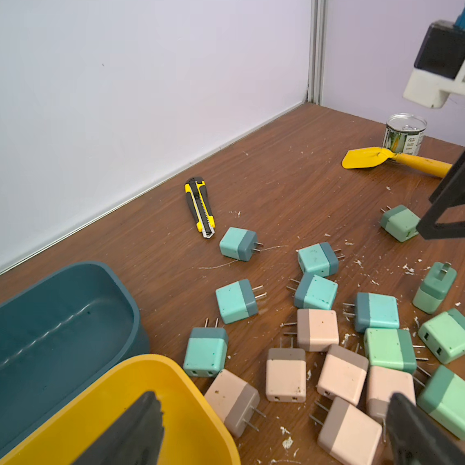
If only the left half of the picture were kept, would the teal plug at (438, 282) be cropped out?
Yes.
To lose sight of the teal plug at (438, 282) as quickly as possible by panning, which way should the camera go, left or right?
Left.
